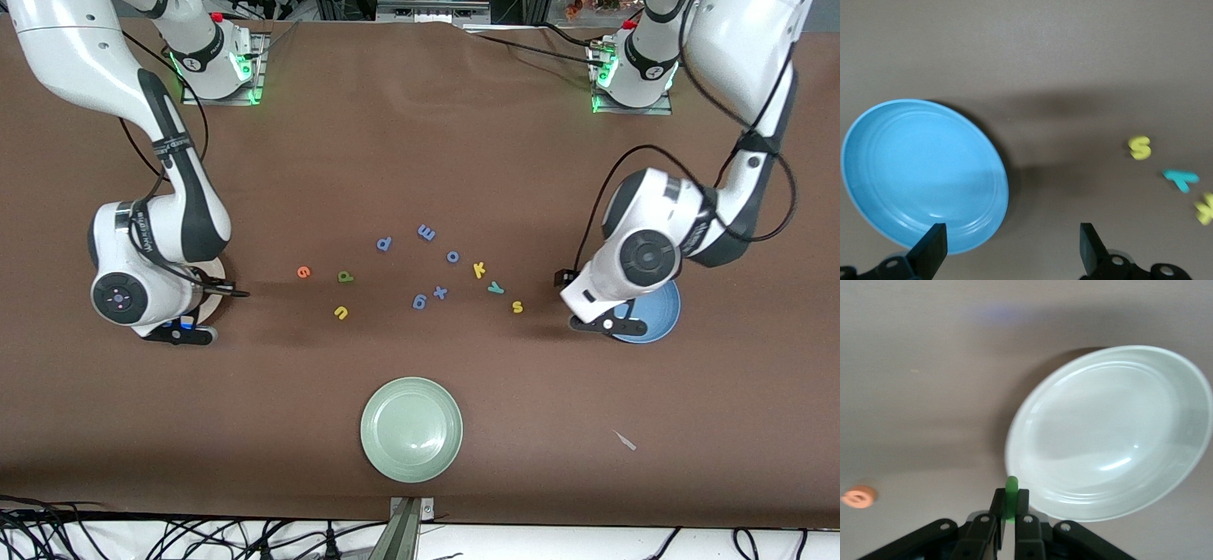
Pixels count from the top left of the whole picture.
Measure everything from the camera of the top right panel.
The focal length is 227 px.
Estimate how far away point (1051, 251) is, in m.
0.301
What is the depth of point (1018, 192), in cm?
27.8
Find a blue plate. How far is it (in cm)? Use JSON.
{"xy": [915, 175], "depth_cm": 27.6}
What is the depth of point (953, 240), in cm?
28.9
